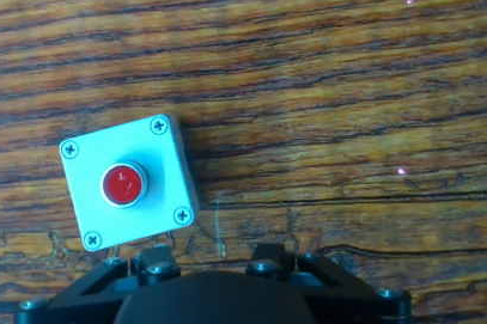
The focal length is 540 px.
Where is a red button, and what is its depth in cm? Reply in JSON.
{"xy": [121, 182], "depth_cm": 32.2}
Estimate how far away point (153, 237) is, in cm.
41.2
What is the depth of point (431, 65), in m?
0.406
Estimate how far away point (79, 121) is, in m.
0.418
